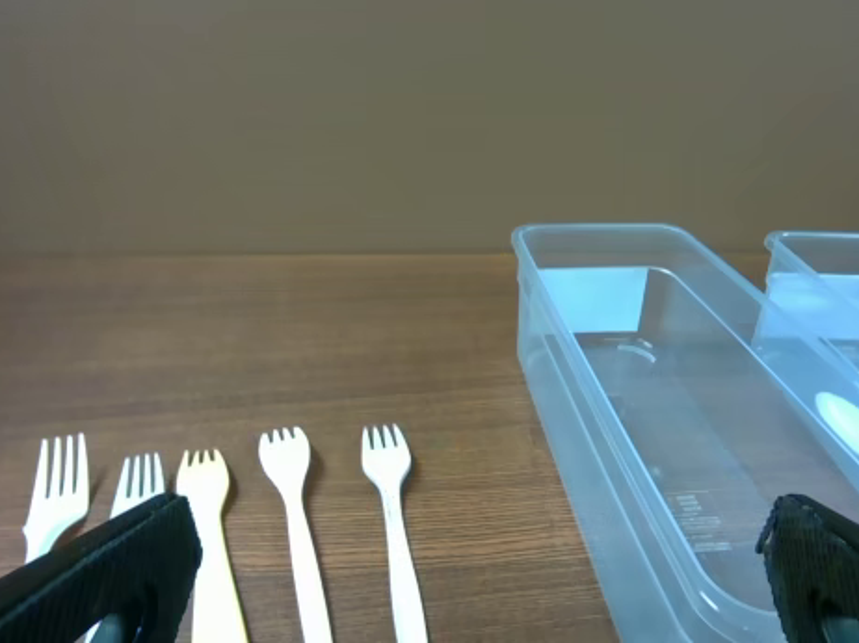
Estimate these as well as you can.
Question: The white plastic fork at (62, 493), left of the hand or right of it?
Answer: From what I can see, left.

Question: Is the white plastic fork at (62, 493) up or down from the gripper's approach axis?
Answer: You'd move down.

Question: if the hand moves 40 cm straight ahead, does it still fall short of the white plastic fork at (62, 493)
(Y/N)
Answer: N.

